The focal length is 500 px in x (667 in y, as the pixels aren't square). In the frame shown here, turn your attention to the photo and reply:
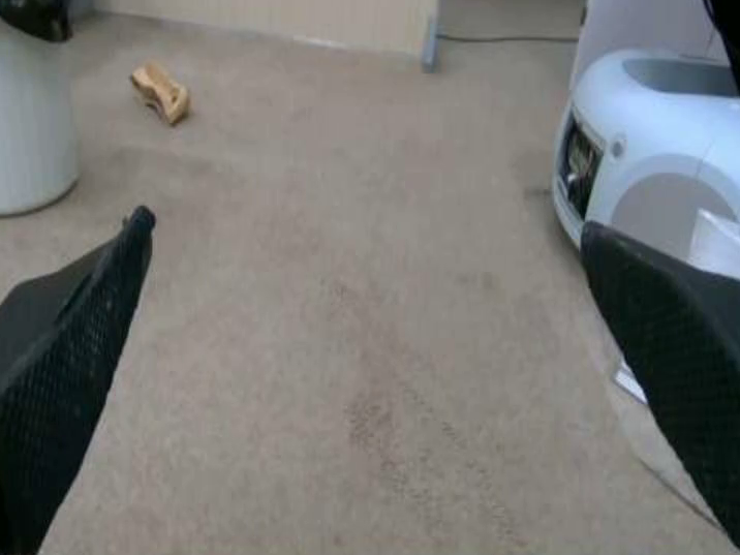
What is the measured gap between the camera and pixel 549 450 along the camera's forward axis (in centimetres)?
57.4

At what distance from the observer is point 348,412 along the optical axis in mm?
570

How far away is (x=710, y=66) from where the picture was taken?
33.50 inches

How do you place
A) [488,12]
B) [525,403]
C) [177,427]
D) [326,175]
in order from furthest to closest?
[488,12] → [326,175] → [525,403] → [177,427]

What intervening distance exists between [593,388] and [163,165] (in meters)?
0.778

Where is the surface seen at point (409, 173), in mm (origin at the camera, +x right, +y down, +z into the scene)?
(80, -161, 1040)

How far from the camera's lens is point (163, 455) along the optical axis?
1.640ft

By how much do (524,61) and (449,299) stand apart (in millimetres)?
1282

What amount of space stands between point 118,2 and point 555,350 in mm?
1702

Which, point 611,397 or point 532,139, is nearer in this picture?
point 611,397

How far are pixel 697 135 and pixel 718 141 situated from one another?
23 millimetres

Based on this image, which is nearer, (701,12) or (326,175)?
(326,175)

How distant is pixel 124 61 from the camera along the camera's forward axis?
133.9cm

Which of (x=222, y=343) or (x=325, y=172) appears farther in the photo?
(x=325, y=172)

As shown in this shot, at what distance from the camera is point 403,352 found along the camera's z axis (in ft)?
2.140

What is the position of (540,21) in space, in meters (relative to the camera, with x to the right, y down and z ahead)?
(0.784, -0.891, 2.358)

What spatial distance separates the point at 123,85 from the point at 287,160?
0.537 meters

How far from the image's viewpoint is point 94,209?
0.806 metres

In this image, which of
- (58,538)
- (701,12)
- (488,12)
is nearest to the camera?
(58,538)

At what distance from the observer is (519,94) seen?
1504 millimetres

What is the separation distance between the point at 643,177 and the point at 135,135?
921 millimetres

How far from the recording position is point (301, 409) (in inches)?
22.27

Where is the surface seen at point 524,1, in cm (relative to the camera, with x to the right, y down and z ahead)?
(81.6, -109.9, 269.3)
